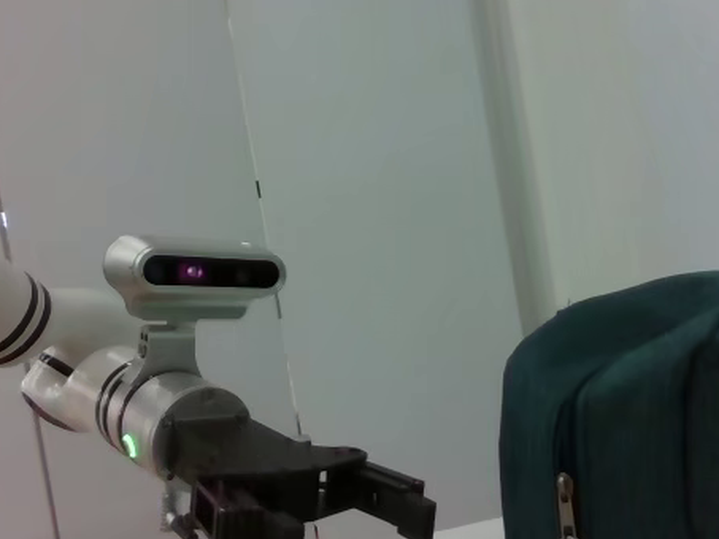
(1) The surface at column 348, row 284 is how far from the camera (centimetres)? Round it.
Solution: 138 centimetres or so.
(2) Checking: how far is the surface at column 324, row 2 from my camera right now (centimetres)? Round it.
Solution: 134 centimetres, roughly.
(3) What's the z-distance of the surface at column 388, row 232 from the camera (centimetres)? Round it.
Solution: Roughly 136 centimetres from the viewpoint.
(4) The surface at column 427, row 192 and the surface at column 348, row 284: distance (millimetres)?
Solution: I get 175 millimetres.
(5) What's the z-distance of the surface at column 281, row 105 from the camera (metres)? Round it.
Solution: 1.37 metres, roughly.
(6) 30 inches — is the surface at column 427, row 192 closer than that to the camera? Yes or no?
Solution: no
